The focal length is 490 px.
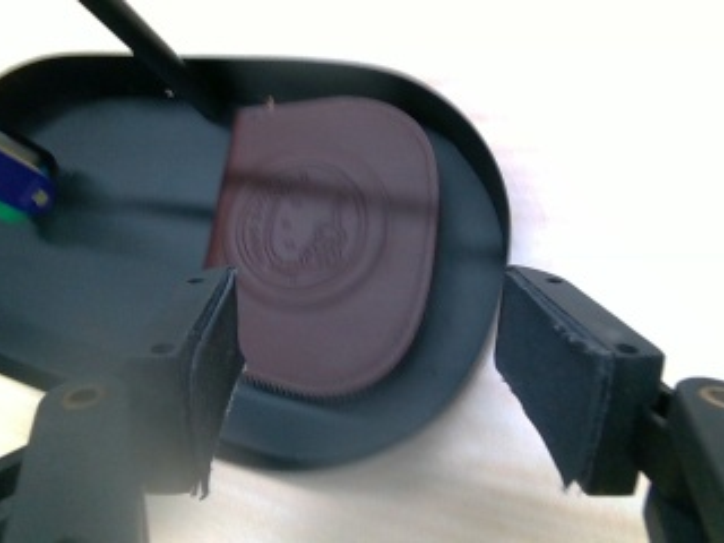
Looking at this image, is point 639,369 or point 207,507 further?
point 207,507

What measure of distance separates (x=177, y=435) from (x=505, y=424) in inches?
5.02

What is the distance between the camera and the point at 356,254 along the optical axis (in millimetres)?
174

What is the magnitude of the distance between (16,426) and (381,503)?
172 mm

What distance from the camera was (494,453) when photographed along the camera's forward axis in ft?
0.55

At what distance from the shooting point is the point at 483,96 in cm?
20.4

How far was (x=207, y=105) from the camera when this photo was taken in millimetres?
222

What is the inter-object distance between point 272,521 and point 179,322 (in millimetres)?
131

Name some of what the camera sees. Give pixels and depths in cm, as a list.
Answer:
- pouch [333,225]: 17.7 cm

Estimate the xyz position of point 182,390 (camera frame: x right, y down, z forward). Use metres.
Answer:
(-0.026, 0.017, 0.069)

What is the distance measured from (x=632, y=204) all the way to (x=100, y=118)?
0.25 m

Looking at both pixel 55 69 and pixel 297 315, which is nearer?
pixel 297 315

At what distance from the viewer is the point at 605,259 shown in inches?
6.96

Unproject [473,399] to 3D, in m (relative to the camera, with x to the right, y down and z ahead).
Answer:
(0.038, 0.044, 0.174)

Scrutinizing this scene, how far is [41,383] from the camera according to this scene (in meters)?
0.21

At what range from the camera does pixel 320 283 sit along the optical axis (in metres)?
0.17

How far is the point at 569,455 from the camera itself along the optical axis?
0.264 ft
